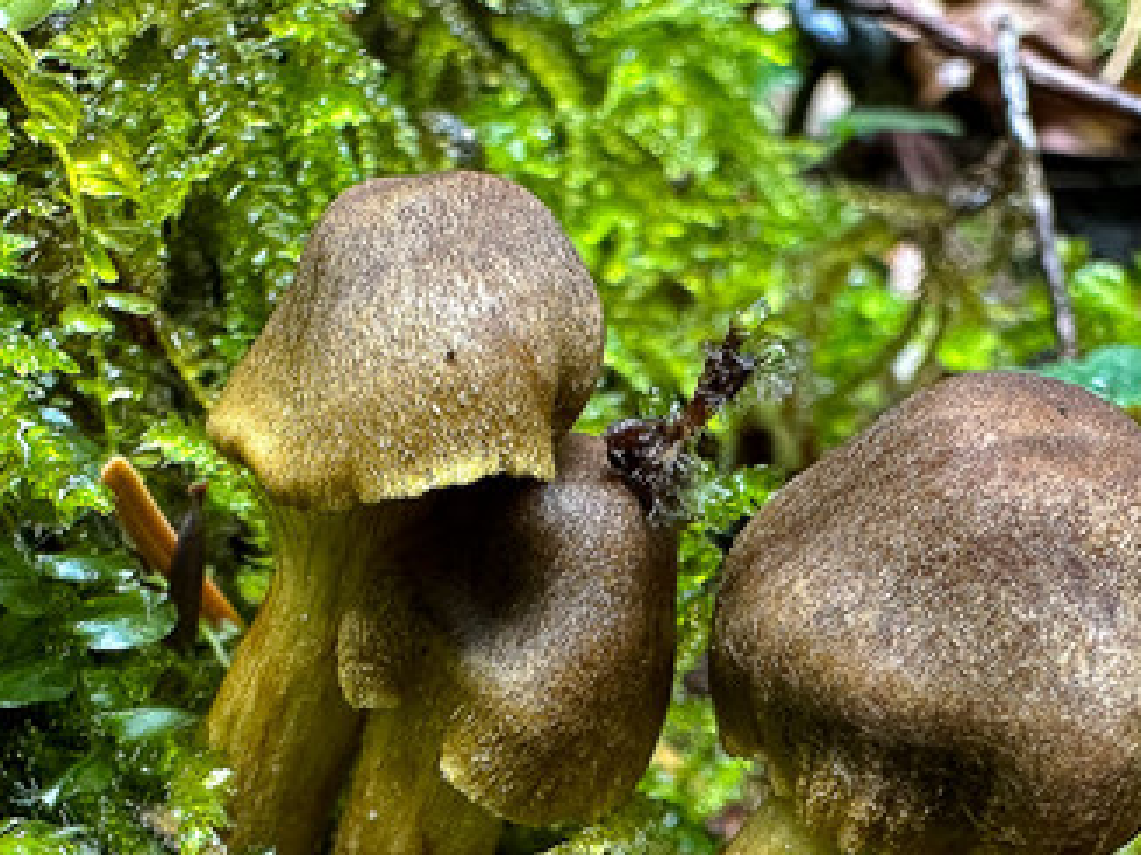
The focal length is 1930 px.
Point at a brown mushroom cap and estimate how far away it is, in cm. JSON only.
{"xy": [971, 633], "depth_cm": 12.6}
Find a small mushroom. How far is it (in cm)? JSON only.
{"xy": [375, 437], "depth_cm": 12.9}
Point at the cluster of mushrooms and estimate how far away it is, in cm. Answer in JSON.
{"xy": [553, 619], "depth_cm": 14.1}
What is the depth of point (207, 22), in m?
0.175
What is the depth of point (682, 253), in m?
0.224
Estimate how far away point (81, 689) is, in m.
0.158
